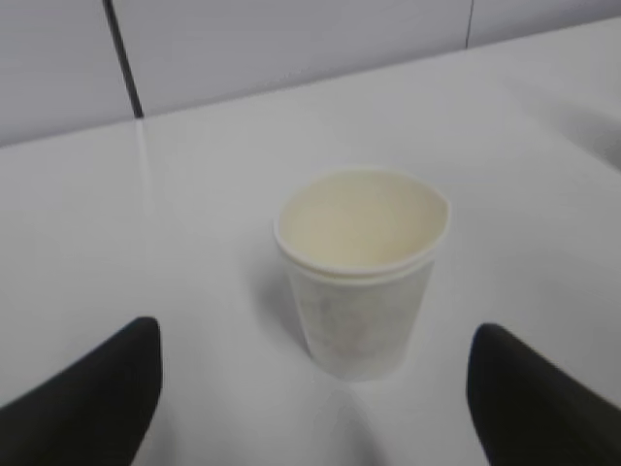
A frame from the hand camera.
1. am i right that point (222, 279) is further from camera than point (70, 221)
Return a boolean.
False
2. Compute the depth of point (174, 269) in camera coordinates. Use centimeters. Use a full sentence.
Along the camera's viewing axis, point (174, 269) is 28.9 centimeters out.
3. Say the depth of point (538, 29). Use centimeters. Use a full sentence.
Relative to the camera, point (538, 29) sits at a depth of 62.2 centimeters.
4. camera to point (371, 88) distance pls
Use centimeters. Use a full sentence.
Along the camera's viewing axis, point (371, 88) is 49.4 centimeters out.
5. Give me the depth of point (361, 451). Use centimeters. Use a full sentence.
The distance between the lens and point (361, 451) is 19.6 centimeters.
